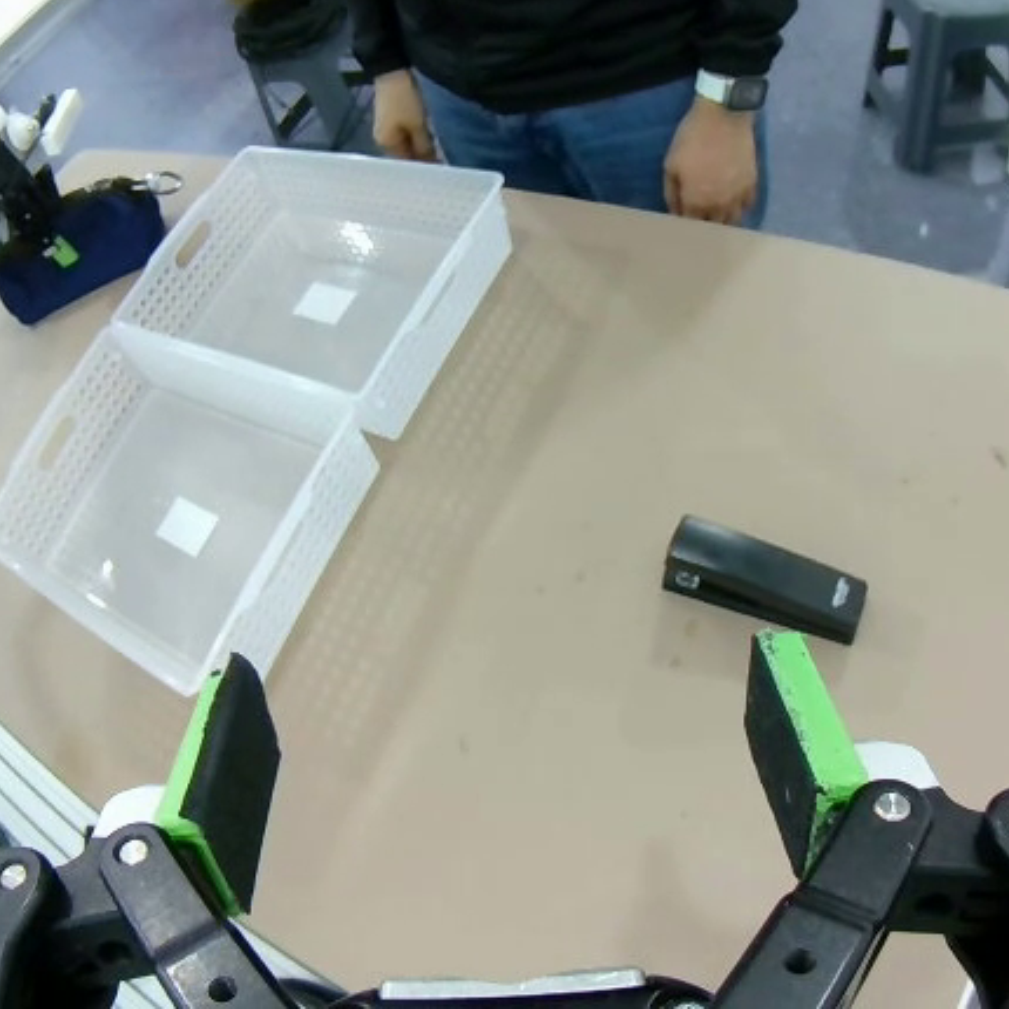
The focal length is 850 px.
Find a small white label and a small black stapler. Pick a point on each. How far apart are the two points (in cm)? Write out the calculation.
Small white label: at (186, 526), depth ≈ 59.9 cm
Small black stapler: at (719, 564), depth ≈ 45.7 cm
Difference in the image plane ≈ 37.8 cm
Depth difference = 59.9 - 45.7 = 14.2 cm
Total distance = sqrt(difference in the image plane^2 + depth difference^2) = sqrt(37.8^2 + 14.2^2) = 40.4 cm
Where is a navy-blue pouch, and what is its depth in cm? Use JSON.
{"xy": [113, 224], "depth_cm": 74.6}
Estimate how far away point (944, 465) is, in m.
0.51
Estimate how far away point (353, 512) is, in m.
0.58
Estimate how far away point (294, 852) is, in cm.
46.8
